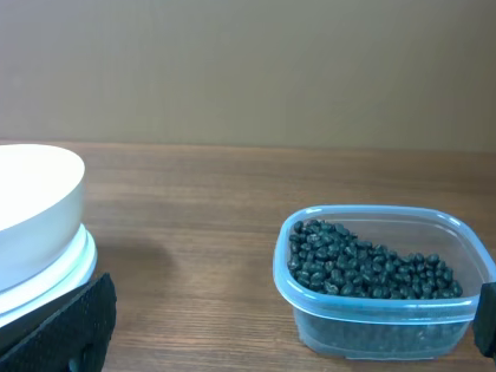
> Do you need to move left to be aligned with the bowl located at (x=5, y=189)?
yes
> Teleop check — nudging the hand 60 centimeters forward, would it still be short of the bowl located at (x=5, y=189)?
no
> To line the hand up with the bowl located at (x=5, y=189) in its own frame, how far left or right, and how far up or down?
left by 28.7 centimeters; down by 10.7 centimeters
